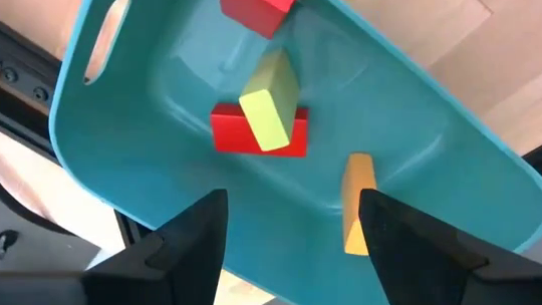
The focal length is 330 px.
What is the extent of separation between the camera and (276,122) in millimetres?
150

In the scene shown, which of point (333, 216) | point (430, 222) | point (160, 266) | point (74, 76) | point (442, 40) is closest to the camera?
point (160, 266)

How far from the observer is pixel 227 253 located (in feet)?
0.64

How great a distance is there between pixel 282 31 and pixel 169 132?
0.10 meters

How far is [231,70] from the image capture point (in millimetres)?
202

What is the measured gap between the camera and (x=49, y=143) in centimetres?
23.5

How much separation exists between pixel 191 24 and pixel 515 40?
0.580 feet

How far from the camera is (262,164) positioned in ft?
0.79

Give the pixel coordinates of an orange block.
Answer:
[353, 204]

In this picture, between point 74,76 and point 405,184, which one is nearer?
point 74,76

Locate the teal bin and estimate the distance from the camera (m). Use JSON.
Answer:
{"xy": [139, 167], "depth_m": 0.189}

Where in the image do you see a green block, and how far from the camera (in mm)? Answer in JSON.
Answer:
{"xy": [267, 115], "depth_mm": 148}

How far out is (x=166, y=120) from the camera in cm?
21.9

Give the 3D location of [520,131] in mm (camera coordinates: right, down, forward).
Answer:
(153, -13, 203)

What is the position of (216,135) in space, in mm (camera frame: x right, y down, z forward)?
(-36, -11, 213)

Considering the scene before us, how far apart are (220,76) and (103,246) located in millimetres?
246

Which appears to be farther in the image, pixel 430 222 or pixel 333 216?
pixel 333 216

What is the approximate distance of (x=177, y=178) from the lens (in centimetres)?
20.3

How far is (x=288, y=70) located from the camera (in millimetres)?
182

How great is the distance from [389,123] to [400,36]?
5.4cm
